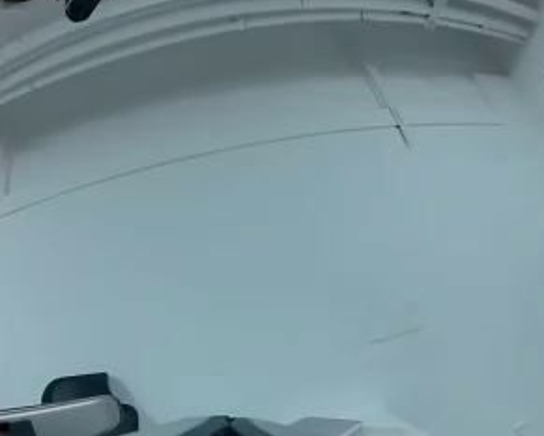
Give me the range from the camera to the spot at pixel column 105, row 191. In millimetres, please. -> 1369 mm.
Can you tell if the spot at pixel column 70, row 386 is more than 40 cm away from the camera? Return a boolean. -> True
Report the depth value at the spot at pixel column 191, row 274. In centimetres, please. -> 121.6 cm.
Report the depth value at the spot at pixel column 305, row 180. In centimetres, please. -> 143.5 cm.
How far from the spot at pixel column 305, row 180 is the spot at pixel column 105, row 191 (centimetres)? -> 103.9 cm.
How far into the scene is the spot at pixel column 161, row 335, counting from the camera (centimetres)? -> 109.7 cm.
